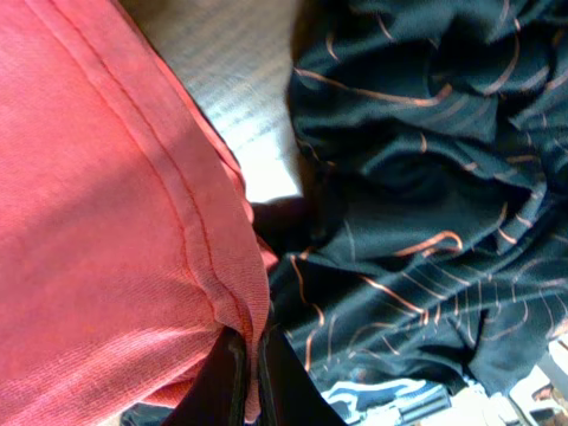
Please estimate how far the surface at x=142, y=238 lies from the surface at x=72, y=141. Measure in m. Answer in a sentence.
The vector from the surface at x=142, y=238 to the surface at x=72, y=141 has a length of 0.044 m.
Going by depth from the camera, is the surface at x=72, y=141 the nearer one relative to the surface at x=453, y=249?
yes
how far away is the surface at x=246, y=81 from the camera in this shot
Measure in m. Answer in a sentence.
The distance from the camera to the surface at x=246, y=81 is 0.144 m.
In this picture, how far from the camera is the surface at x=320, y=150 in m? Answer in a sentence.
The range from the camera to the surface at x=320, y=150 is 0.157 m.
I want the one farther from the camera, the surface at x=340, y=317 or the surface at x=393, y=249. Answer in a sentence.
Measured from the camera, the farther of the surface at x=340, y=317 and the surface at x=393, y=249 is the surface at x=340, y=317.
